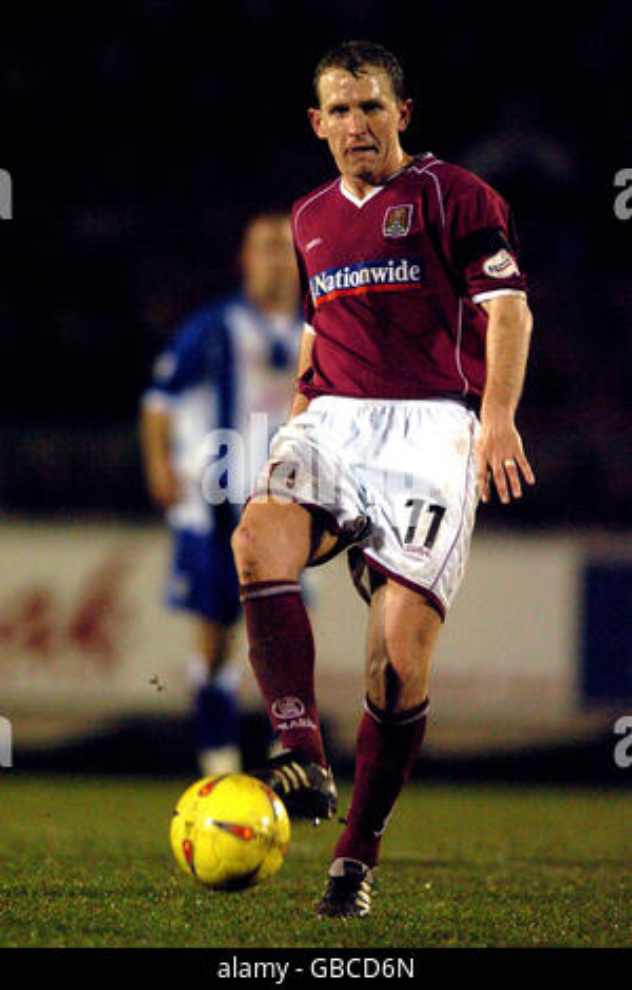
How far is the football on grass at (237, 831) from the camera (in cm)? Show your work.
Edges: (168, 831), (291, 831)
Actual size: about 30.2 cm
Apparent size = 291 - 168 = 123 px
Focal length: about 3380 px
Depth = focal length * actual size / apparent size = 3380 * 30.2 / 123 = 829.9 cm
